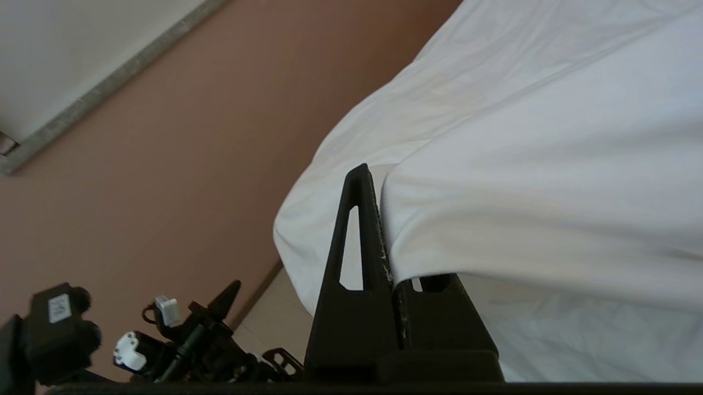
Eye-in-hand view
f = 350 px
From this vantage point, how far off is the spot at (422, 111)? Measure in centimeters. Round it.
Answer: 83
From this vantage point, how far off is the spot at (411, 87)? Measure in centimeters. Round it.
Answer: 100
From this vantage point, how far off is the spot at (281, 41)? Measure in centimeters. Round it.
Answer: 166
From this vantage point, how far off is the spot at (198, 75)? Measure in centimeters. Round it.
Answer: 144
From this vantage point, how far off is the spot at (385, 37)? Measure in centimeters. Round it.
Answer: 209
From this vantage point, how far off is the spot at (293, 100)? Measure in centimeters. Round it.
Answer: 174
